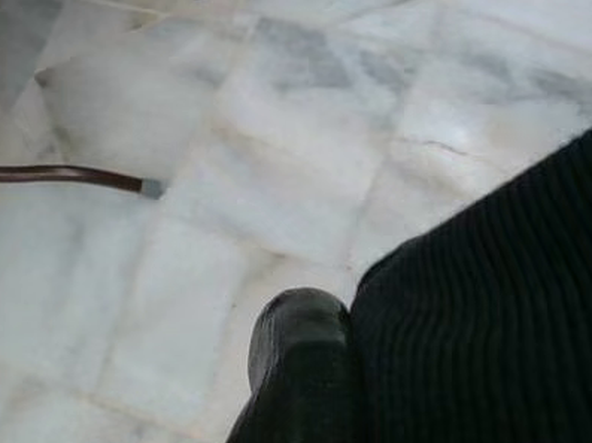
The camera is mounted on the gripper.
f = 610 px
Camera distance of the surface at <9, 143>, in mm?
890 mm
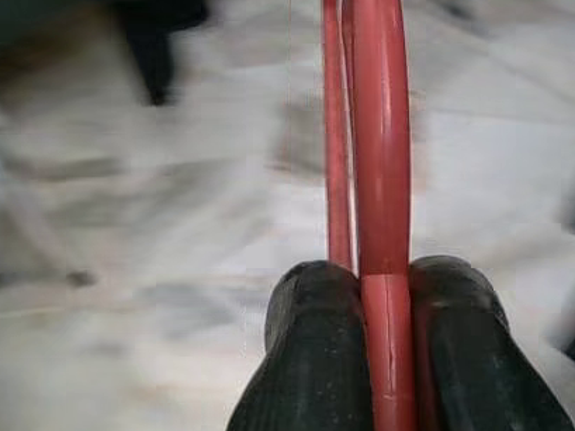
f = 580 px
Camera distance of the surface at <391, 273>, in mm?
81 mm
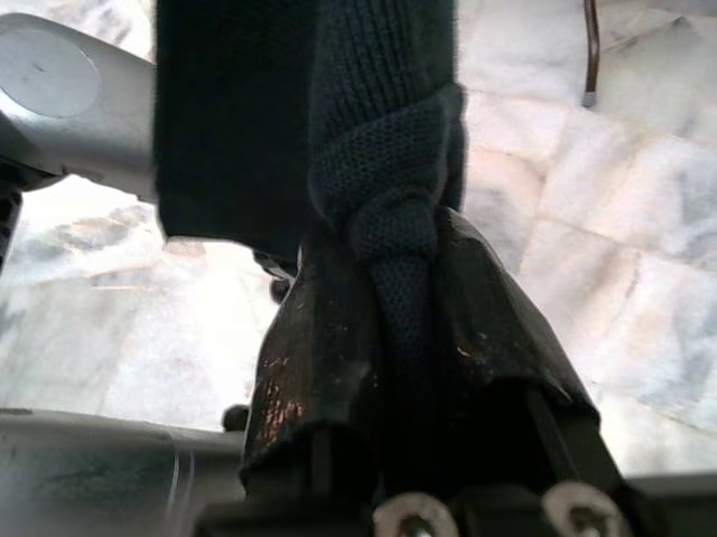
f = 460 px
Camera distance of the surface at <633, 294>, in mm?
791 mm
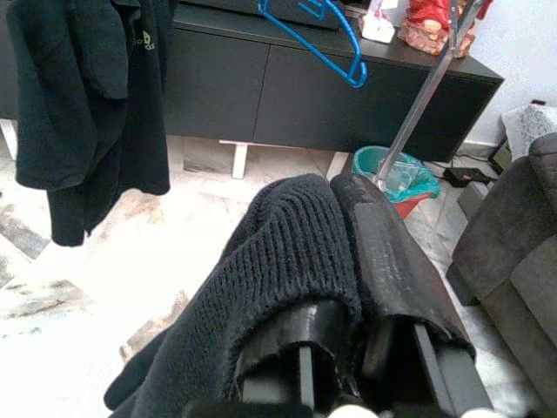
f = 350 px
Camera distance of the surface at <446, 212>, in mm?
1355 mm
